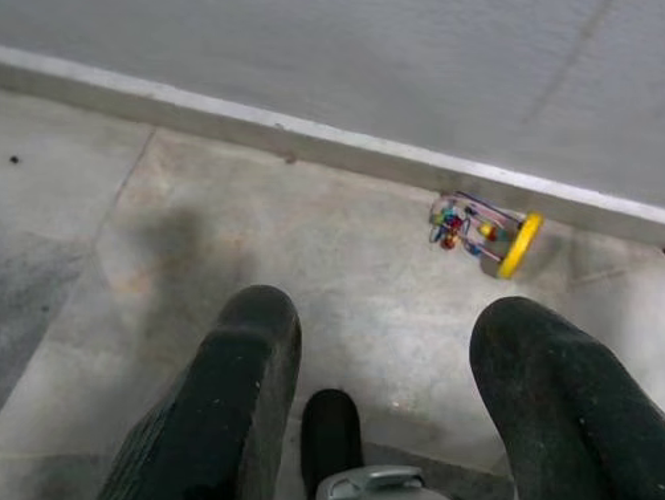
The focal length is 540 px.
dist the marbled floor at (80,257) to point (545,88) (meters): 0.558
the marbled floor at (80,257) distance from viewpoint (meters): 0.672
point (545,88) or point (404,334) farther away: point (404,334)
Euclidean point (200,66)–point (406,455) (meters): 0.494
point (406,455) depth (meters): 0.640
point (441,328) depth (meters): 0.672
